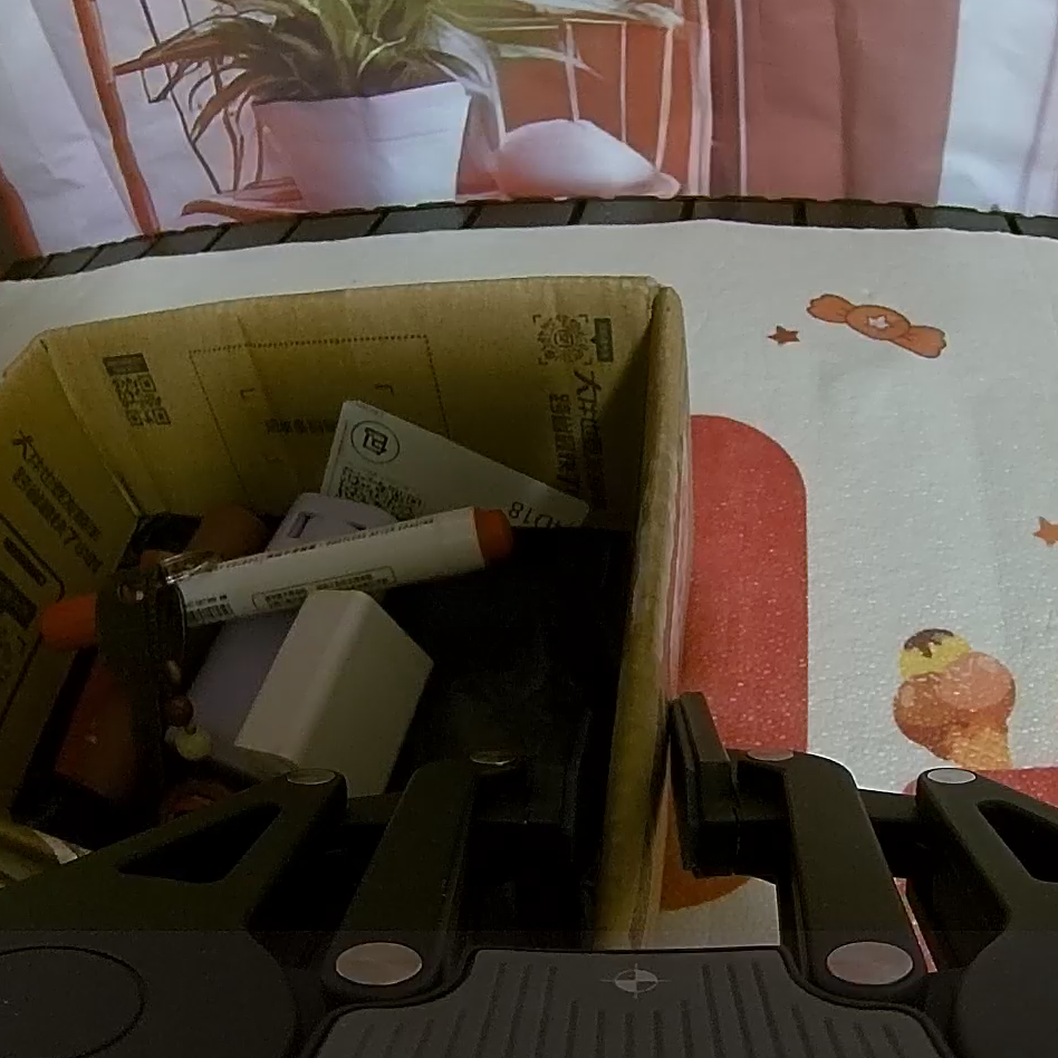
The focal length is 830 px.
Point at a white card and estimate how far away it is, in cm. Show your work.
Location: (395, 465)
Endpoints: (333, 444), (568, 526)
Apparent size = √((568 - 333)² + (526 - 444)²) = 249 px
True size ≈ 6.6 cm
Distance = focal length × true size / apparent size = 830 × 6.6 / 249 = 22.0 cm
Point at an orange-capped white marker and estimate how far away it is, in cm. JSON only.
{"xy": [457, 541], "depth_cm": 17.0}
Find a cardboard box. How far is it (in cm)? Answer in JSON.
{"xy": [184, 411], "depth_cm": 19.9}
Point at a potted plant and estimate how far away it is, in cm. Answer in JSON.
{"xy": [364, 28], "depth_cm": 36.0}
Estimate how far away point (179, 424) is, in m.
0.200
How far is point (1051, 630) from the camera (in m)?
0.245
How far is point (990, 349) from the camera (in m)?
0.337
